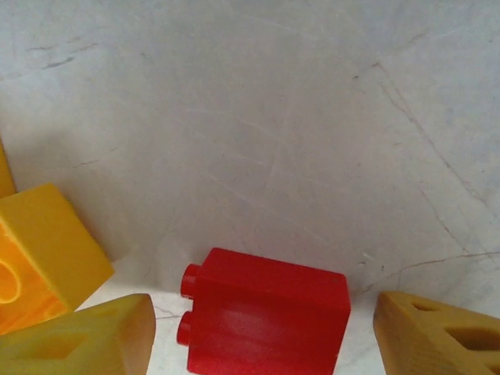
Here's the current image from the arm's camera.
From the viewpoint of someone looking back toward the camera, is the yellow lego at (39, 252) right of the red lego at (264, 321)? yes
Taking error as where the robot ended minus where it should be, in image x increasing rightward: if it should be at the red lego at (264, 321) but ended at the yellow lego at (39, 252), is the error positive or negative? negative
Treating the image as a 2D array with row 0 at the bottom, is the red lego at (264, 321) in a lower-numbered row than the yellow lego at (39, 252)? yes
